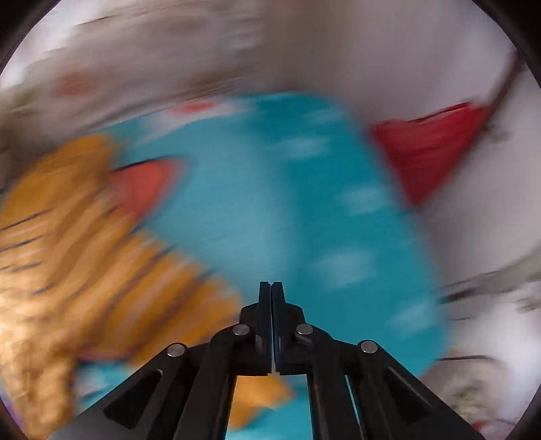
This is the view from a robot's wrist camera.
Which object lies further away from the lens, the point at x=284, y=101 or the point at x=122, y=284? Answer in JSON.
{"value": "point at x=284, y=101"}

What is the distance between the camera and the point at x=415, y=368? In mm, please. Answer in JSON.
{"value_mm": 162}

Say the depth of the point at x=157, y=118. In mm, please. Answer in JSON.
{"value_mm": 270}

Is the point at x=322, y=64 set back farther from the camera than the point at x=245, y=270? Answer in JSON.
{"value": true}

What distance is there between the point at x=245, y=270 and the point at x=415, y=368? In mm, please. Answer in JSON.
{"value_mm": 238}

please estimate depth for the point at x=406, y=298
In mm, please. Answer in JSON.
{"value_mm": 200}

